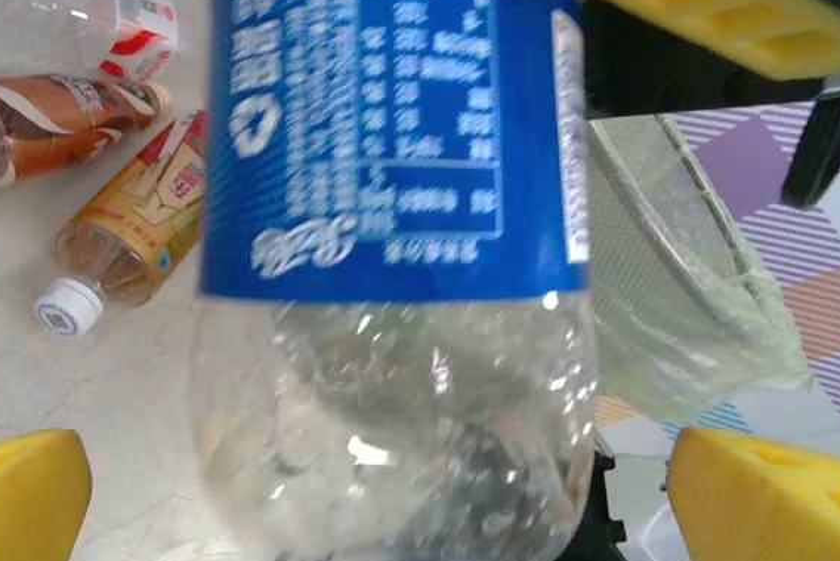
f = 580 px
1. Taking max over x of the image's centre point and the orange-labelled bottle at x=145, y=218, which would be picked, the centre or the object?
the centre
2. Should an alarm that triggers when the brown-labelled bottle at x=49, y=123 is left of the gripper in the camera view stay silent?
no
3. Tapping the orange-labelled bottle at x=145, y=218 on its left edge sends it which way, away from the centre or toward the centre of the image?
toward the centre
